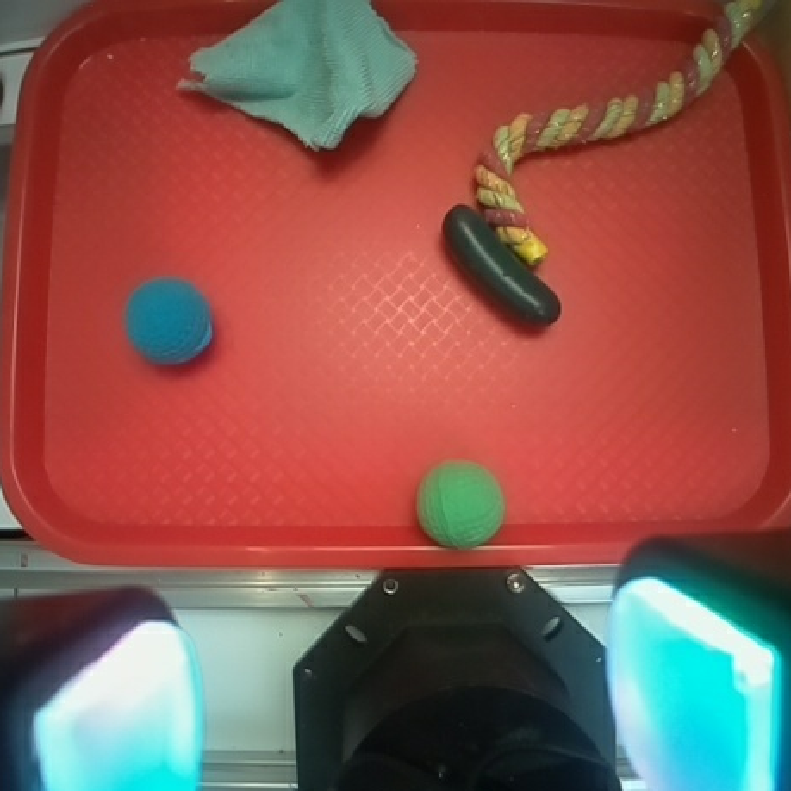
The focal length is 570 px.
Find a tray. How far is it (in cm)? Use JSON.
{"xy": [336, 397], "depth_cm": 28.0}
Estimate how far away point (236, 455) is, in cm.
27.8
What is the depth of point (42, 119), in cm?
27.6
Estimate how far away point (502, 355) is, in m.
0.282
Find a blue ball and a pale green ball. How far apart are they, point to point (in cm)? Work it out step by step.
Blue ball: pixel (166, 321), depth ~ 25.0 cm
Pale green ball: pixel (459, 504), depth ~ 24.6 cm
Difference in the image plane ~ 15.2 cm
Depth difference = 25.0 - 24.6 = 0.4 cm
Distance = sqrt(difference in the image plane**2 + depth difference**2) = sqrt(15.2**2 + 0.4**2) = 15.2 cm
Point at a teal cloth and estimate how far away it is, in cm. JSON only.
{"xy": [304, 66], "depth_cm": 27.3}
